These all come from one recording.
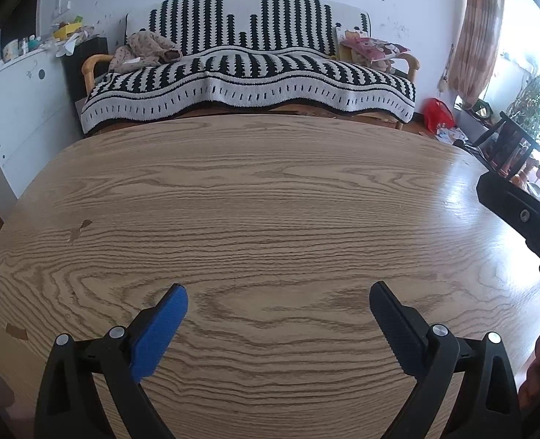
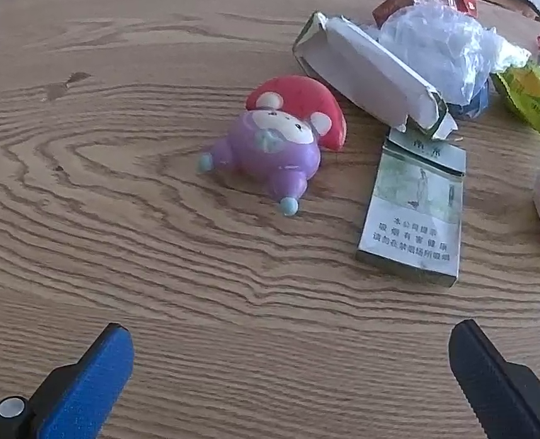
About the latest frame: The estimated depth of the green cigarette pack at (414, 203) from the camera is 21.1 cm.
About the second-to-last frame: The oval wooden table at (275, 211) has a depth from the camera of 24.7 cm.
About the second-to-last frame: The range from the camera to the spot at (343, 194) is 27.4 cm.
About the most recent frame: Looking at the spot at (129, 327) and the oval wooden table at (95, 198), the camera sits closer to the spot at (129, 327).
